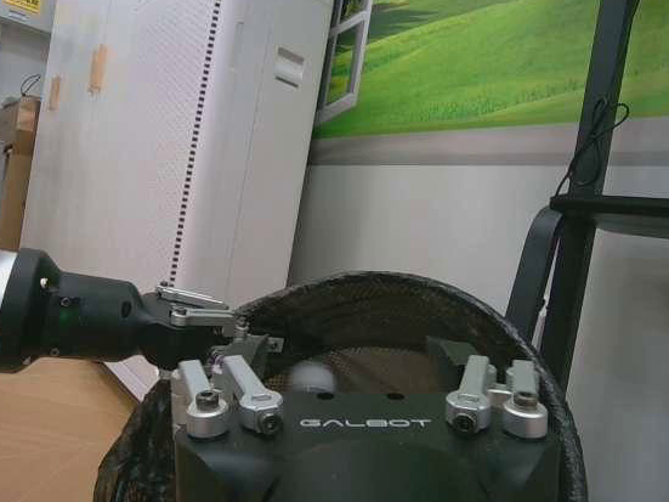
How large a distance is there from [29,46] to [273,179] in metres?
2.874

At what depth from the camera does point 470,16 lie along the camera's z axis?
111.2 cm

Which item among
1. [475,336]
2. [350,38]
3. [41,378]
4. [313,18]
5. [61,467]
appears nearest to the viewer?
[475,336]

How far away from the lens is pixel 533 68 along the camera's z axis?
983mm

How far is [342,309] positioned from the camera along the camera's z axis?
1.048ft

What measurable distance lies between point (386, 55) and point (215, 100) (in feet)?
1.893

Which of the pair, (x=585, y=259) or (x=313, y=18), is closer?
(x=585, y=259)

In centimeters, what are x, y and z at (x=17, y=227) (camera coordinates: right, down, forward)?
(-182.1, -13.2, 265.9)

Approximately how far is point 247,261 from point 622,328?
2.427 feet

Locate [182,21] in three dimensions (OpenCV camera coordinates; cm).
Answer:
(-34.5, -52.1, 105.1)

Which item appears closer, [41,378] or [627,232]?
[627,232]

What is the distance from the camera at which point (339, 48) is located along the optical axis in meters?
1.473

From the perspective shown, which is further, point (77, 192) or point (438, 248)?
point (77, 192)

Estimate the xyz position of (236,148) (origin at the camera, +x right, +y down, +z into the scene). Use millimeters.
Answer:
(-210, -217, 999)

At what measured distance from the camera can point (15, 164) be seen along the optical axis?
2.605m

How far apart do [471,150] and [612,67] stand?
37.0 cm

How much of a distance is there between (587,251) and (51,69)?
8.789 feet

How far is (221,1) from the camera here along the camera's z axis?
946 mm

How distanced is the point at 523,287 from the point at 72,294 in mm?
585

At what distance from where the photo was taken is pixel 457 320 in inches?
10.98

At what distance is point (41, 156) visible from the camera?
236.7 centimetres

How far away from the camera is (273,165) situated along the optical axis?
107.0 centimetres

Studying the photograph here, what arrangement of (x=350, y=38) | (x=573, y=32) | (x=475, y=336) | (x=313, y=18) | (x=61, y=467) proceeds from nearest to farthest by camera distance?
(x=475, y=336)
(x=61, y=467)
(x=573, y=32)
(x=313, y=18)
(x=350, y=38)
